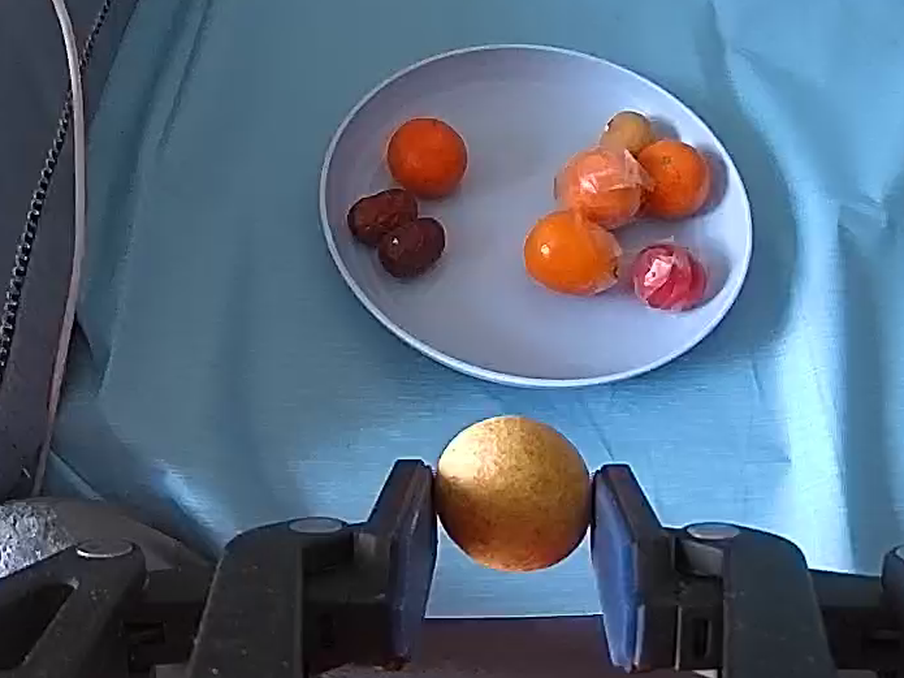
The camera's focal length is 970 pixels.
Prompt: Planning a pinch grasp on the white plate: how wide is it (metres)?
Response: I'd say 0.20 metres.

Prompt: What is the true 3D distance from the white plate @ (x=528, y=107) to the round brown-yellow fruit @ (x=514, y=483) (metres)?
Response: ~0.36 metres

